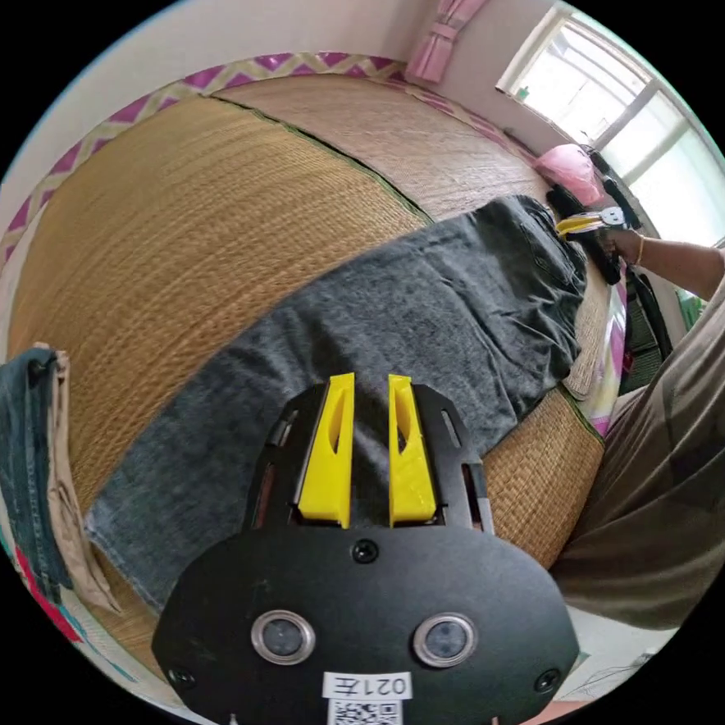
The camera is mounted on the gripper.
Euclidean point x=410, y=230–point x=444, y=234 (millimeters): 69
distance between point x=490, y=317 and point x=275, y=276 (millimeters): 353
distance camera to point x=444, y=234 (millimeters): 398
nearer item, point x=275, y=276 vs point x=483, y=200: point x=275, y=276
farther object (point x=294, y=310 | point x=490, y=317): point x=490, y=317
point x=225, y=266 z distance from camera (millimeters): 303
point x=410, y=230 depth value (millimeters): 395
